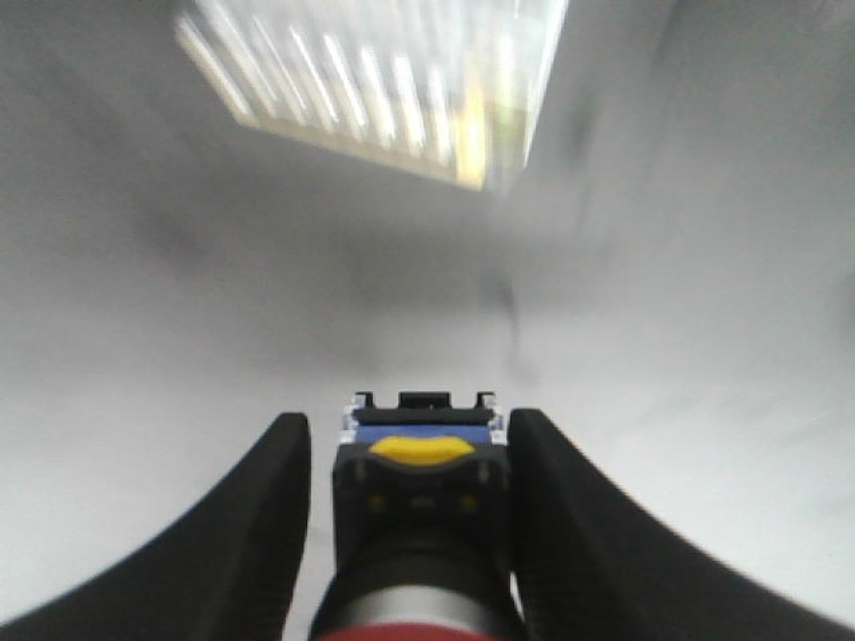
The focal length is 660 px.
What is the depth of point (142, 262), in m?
0.21
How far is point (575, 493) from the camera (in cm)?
8.5
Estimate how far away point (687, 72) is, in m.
0.21
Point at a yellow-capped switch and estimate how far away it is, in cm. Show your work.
Location: (434, 450)
Edge pixels: (370, 449), (473, 452)
Apparent span = √((473 - 370)² + (452 - 449)²) = 103 px
True span ≈ 1.6 cm
Depth = focal length × true span / apparent span = 660 × 1.6 / 103 = 10.3 cm
